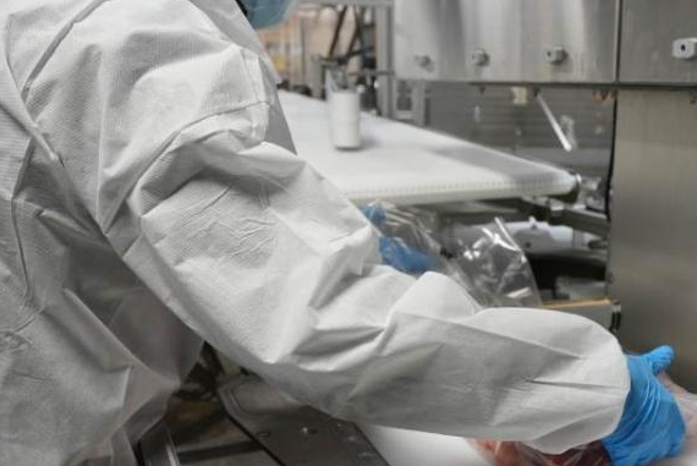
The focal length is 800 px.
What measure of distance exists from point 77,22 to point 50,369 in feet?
1.21

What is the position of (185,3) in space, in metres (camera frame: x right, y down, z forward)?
(-0.15, -0.22, 0.83)

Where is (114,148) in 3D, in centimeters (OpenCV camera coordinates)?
(-20, -7, 75)

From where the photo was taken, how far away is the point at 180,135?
0.72 metres

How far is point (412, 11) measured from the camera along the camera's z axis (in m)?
1.75

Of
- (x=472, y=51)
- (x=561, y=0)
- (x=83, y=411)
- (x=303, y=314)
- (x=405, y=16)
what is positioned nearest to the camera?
(x=303, y=314)

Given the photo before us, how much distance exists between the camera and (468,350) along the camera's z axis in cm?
72

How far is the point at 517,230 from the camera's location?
6.52 ft

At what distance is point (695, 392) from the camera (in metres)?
1.06

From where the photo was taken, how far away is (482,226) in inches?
60.8

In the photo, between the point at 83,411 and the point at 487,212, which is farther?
the point at 487,212

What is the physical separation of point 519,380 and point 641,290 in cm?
54

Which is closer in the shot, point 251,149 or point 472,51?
point 251,149

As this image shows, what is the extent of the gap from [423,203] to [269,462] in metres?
1.52

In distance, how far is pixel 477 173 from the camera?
1.61 meters

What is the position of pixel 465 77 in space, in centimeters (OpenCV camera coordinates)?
(23, -30, 155)

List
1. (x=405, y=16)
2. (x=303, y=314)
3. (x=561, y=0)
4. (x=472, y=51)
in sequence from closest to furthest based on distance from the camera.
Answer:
(x=303, y=314) < (x=561, y=0) < (x=472, y=51) < (x=405, y=16)

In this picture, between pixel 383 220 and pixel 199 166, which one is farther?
pixel 383 220

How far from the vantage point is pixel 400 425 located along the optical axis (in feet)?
2.48

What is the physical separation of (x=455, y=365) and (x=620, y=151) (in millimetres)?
642

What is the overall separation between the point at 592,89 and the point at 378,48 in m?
2.11

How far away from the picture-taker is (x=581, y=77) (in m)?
1.17

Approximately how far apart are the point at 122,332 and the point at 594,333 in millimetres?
548
